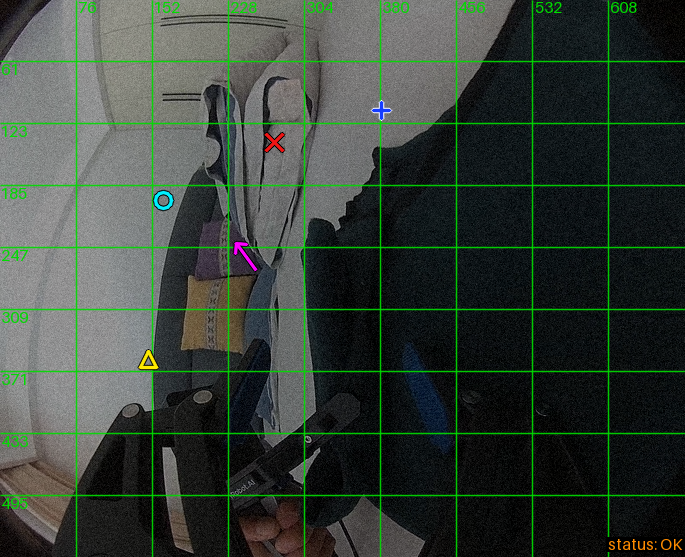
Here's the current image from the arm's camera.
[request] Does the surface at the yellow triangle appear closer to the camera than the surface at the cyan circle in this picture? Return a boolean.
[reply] True
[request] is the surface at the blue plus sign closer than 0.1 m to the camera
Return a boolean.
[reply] False
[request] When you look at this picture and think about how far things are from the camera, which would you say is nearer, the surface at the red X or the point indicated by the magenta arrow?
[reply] The surface at the red X.
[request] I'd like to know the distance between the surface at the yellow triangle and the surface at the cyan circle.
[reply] Approx. 1.209 m.
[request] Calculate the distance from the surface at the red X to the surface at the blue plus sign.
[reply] Approx. 0.421 m.
